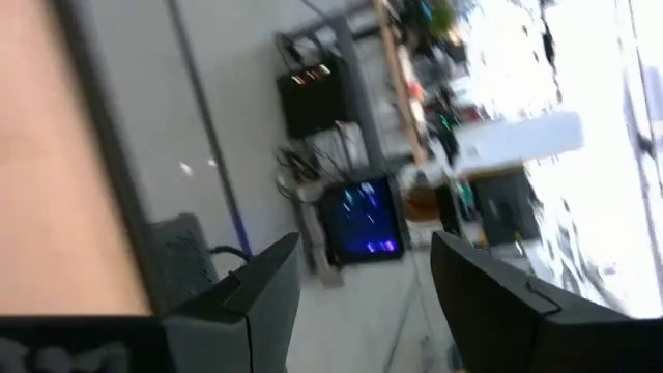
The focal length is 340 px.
Q: the spot at (602, 195) further than 6 ft from cam
A: yep
Q: Give the depth of the spot at (402, 150) relative to the camera. In feet, please. Tell me briefly.
A: Estimated at 8.8 ft.
Q: Please determine how far apart the spot at (402, 150) and the spot at (528, 183) are. In feet, please. Tell me briefly.
A: The distance is about 3.1 ft.
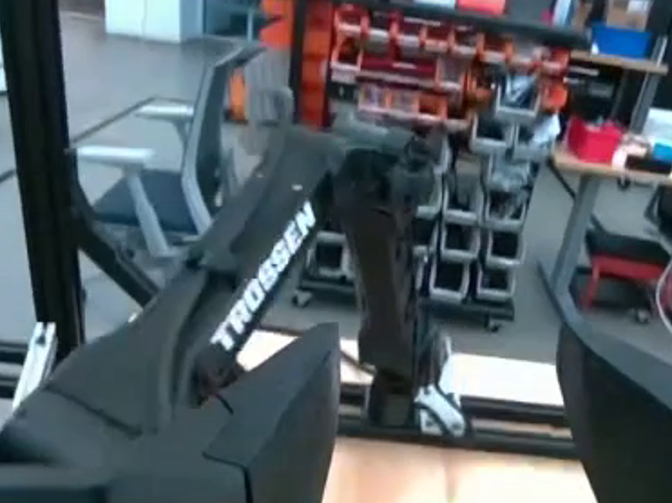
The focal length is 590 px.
Q: the spot at (305, 55) further than 20 ft from cam
A: nope
Q: Give the depth of the spot at (95, 51) relative to the camera. In feet, please. Tell me briefly.
A: Estimated at 17.3 ft.
Q: Please determine how far apart the spot at (441, 196) and the spot at (325, 104) are. In feet, please. Tell me briefly.
A: The distance is about 2.0 ft.
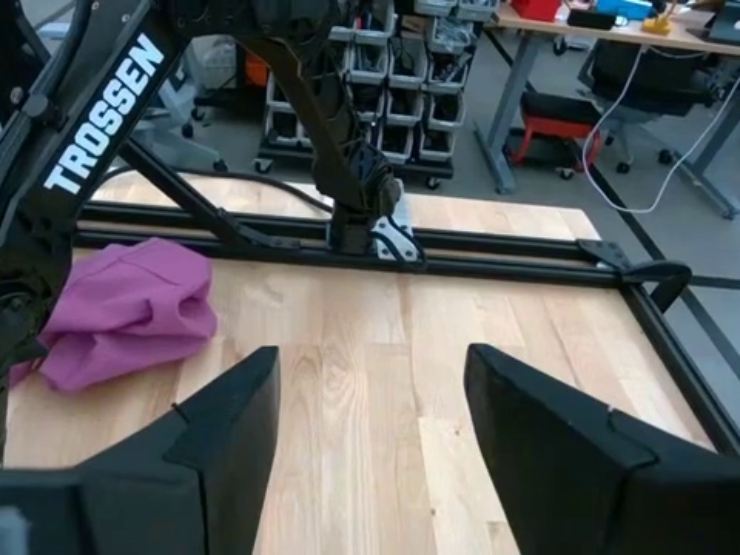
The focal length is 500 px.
Q: the spot at (341, 353) further than 0.9 ft from cam
A: yep
Q: Give the depth of the spot at (549, 57) relative to the camera. In feet, please. Tell me briefly.
A: Estimated at 12.6 ft.
Q: Please determine how far apart the spot at (660, 327) and the spot at (148, 346) are. In feet, please. Tell me briefly.
A: The distance is about 1.9 ft.
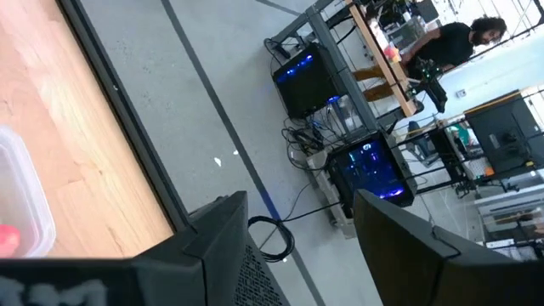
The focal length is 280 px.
Q: the spot at (264, 104) further than 4.5 ft from cam
A: yep
Q: Give the depth of the spot at (327, 92) relative to the camera. In feet, please. Tell me briefly.
A: Estimated at 7.2 ft.
Q: Please determine how far apart the spot at (307, 86) and the spot at (490, 150) are. In feet, please. Tell me briefly.
A: The distance is about 5.0 ft.
